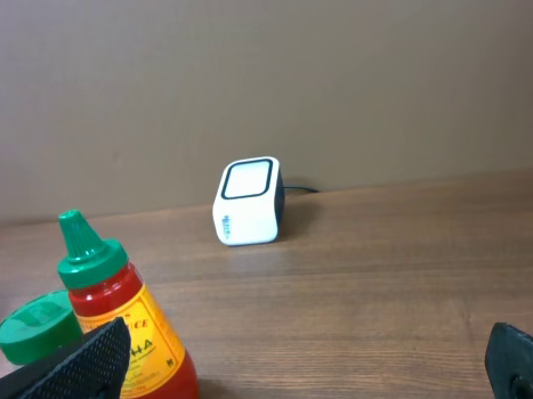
fingertips → the green-lidded jar @ (x=39, y=328): 11.8 in
